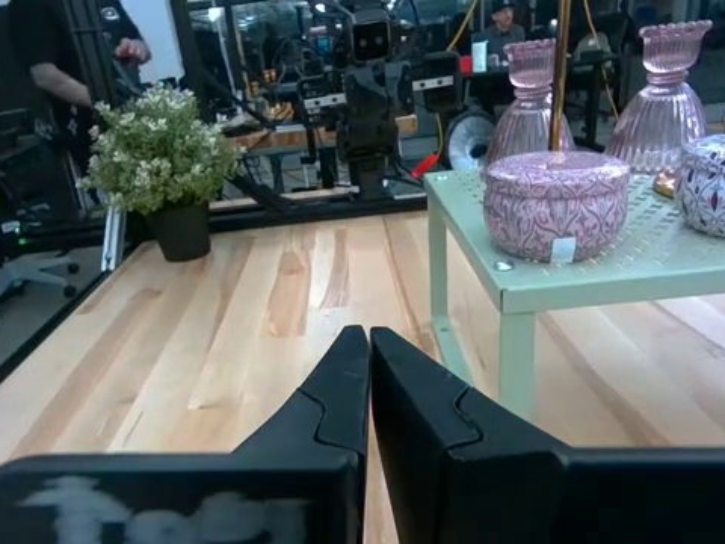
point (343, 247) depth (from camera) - 25.0 inches
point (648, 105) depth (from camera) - 13.6 inches
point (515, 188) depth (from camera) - 8.6 inches
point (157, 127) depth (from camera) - 21.5 inches
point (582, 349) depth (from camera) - 15.5 inches
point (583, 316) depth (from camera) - 17.1 inches
